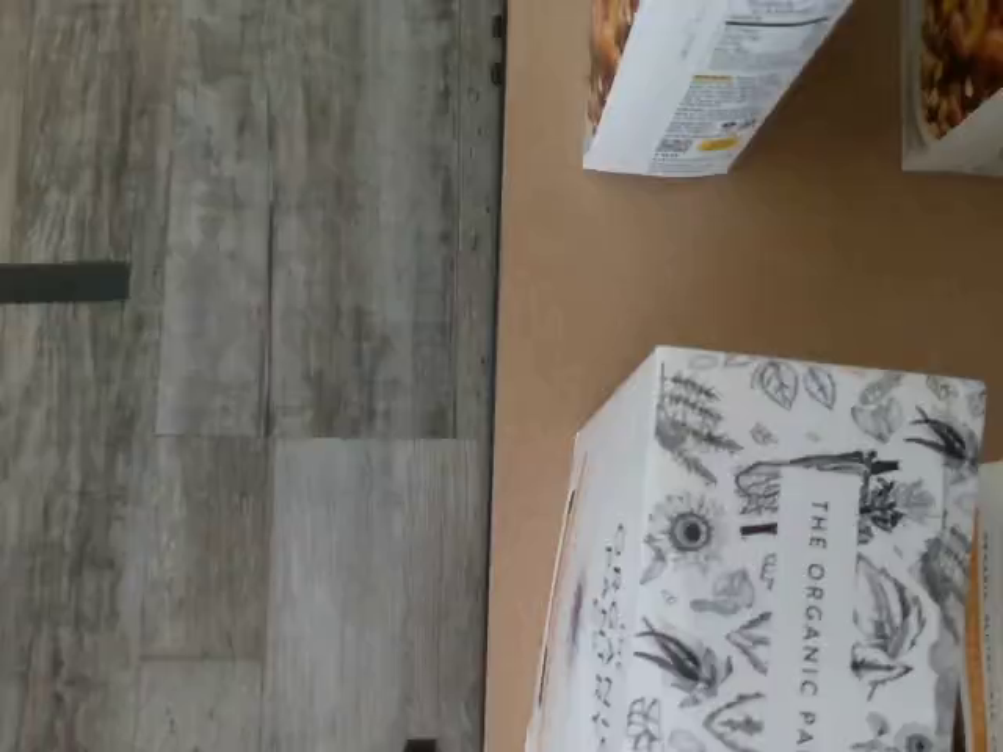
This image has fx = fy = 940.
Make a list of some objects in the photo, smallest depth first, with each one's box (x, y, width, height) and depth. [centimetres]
white patterned box: [527, 348, 459, 404], 17.3 cm
white food package: [583, 0, 268, 177], 29.7 cm
white food package: [901, 0, 102, 175], 33.7 cm

